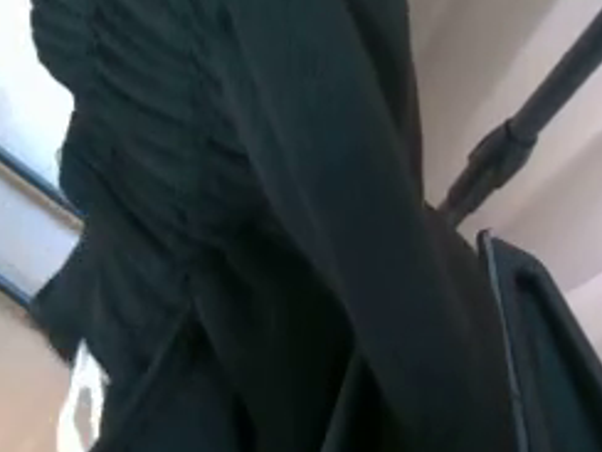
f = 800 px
**Question:** Tell me how far into the scene the spot at pixel x=521, y=208 sits, measured from the camera.
A) 620mm B) 953mm
**Answer:** B)

**Question:** What distance separates the spot at pixel x=595, y=124 from the camera?
A) 372mm B) 175mm C) 790mm D) 1679mm
**Answer:** C)

**Question:** Say which is nearer to the lens: the spot at pixel x=470, y=119 or the spot at pixel x=497, y=11.
A) the spot at pixel x=470, y=119 B) the spot at pixel x=497, y=11
**Answer:** B)

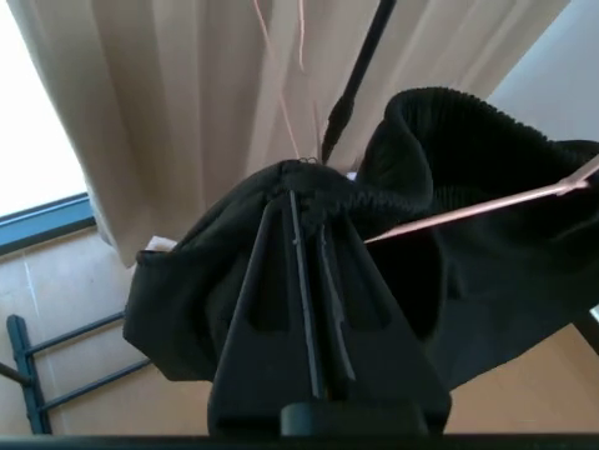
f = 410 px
**Question:** Tell me how far into the scene the spot at pixel x=562, y=401 sits, measured from the camera.
A) 2221mm B) 1375mm
**Answer:** B)

**Question:** What distance separates the spot at pixel x=137, y=221 from the camera?
A) 1119mm B) 641mm
**Answer:** A)

**Question:** Say which is nearer to the lens: the spot at pixel x=54, y=328 or the spot at pixel x=557, y=69.
A) the spot at pixel x=54, y=328 B) the spot at pixel x=557, y=69
**Answer:** A)

